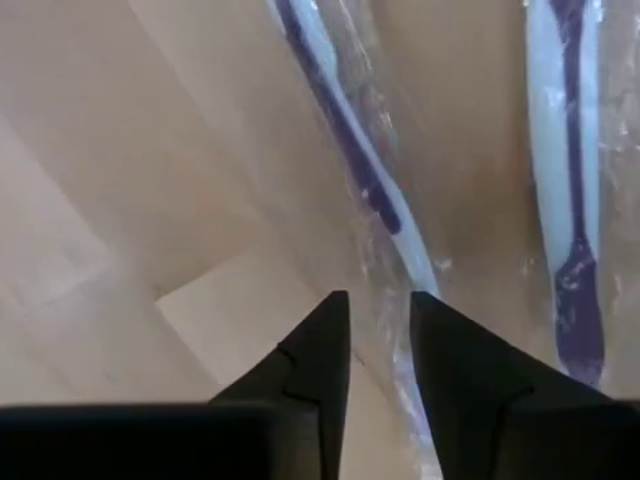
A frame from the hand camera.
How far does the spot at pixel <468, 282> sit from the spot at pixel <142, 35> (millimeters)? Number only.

97

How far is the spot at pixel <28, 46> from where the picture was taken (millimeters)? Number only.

103

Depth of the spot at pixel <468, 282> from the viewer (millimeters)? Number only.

110

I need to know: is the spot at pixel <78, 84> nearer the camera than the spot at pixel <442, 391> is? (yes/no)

No

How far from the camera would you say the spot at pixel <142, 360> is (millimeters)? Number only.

136

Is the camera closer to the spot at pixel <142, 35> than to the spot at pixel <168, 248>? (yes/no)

Yes

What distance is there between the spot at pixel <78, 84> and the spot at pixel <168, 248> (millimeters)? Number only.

45

